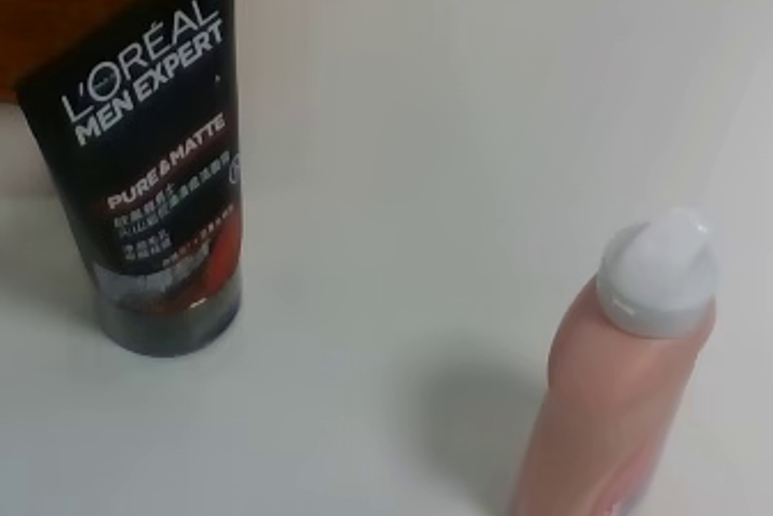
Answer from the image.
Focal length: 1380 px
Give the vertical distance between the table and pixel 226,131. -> 0.076 m
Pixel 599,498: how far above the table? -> 0.030 m
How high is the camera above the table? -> 0.368 m
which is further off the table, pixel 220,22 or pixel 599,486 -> pixel 220,22
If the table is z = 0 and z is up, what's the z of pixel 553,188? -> 0.000 m
